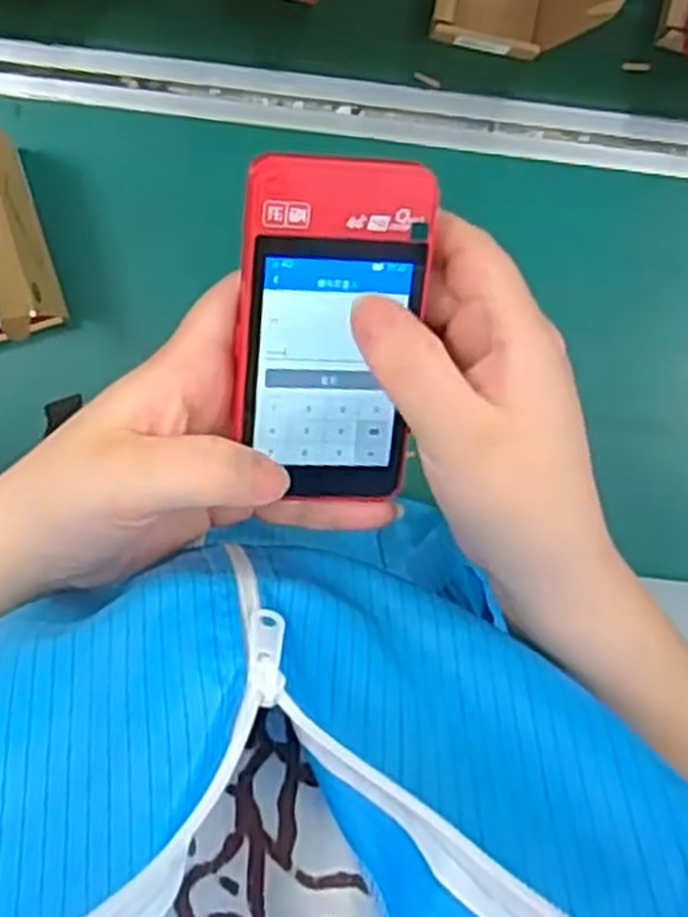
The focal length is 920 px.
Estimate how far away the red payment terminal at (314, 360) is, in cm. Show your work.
Edges: (343, 157), (314, 500)
Real size ≈ 11.8 cm
Size in pixels = √((343 − 314)² + (500 − 157)²) = 344 px
Depth = focal length × real size / size in pixels = 920 × 11.8 / 344 = 31.6 cm
